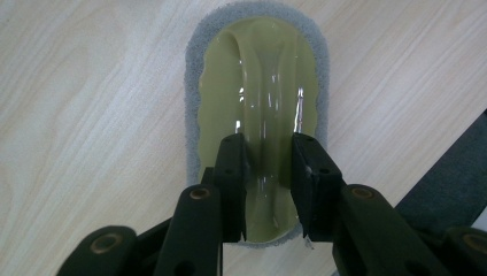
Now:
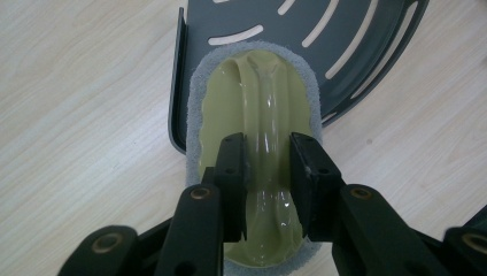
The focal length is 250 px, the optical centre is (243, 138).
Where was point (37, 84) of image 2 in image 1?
out of view
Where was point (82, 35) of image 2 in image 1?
out of view
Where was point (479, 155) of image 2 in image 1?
out of view
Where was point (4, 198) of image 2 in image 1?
out of view
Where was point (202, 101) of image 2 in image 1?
moved
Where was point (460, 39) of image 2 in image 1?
out of view
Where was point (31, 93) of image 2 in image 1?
out of view
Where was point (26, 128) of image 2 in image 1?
out of view
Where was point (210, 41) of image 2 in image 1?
out of view
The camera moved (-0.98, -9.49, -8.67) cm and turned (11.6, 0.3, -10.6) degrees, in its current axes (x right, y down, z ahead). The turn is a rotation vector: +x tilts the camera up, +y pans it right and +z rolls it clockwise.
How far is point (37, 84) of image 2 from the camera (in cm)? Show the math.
In image 1: out of view, so can't triangulate
Estimated depth ≈ 22.9 cm
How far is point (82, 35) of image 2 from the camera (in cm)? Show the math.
In image 1: out of view, so can't triangulate
Estimated depth ≈ 23.1 cm
